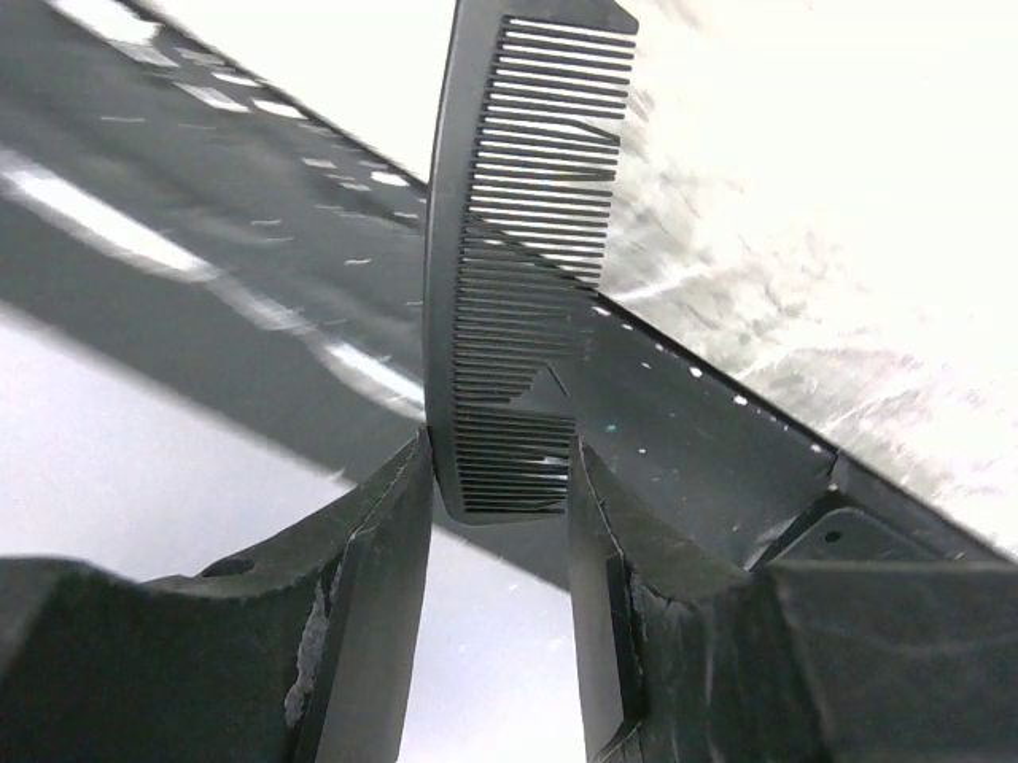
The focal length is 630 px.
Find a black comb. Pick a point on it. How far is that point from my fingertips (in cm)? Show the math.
Where the fingertips would meet: at (498, 455), depth ≈ 14.9 cm
Black comb: at (525, 159), depth ≈ 11.2 cm
Ahead = object depth - fingertip depth = 11.2 - 14.9 = -3.7 cm
Right of the fingertips ≈ 0.6 cm
Down from the fingertips ≈ -5.8 cm
Straight-line distance = sqrt(ahead^2 + right^2 + down^2) = sqrt((-3.7)^2 + 0.6^2 + (-5.8)^2) = 6.9 cm
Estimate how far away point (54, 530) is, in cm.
26.8
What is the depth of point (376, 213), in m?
0.199
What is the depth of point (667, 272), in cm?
20.5
